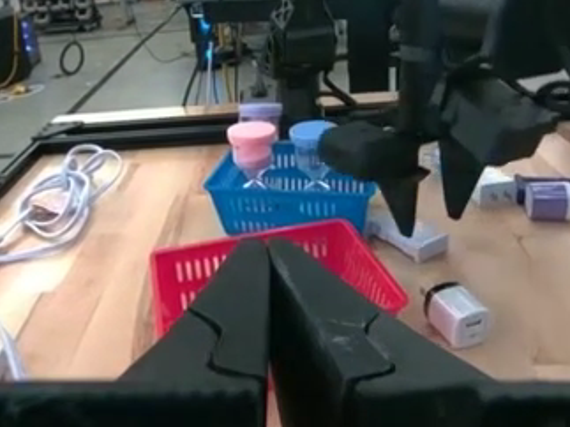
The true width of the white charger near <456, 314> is 3.2 centimeters.
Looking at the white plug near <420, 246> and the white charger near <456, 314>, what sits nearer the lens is the white charger.
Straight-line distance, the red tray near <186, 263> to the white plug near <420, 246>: 19.5 centimeters.
